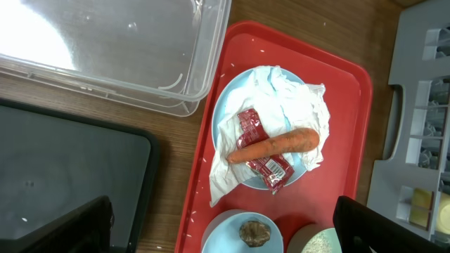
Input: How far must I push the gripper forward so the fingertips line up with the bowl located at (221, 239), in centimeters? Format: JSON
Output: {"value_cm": 15.5}
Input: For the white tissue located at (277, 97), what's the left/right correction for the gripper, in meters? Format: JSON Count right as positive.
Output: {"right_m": 0.081}
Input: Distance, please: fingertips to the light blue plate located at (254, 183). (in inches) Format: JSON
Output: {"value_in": 9.9}
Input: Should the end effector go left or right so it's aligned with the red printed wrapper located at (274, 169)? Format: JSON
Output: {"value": "right"}
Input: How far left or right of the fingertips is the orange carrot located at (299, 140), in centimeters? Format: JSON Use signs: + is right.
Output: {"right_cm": 10.8}
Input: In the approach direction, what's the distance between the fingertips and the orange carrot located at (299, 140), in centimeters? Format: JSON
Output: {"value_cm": 22.1}
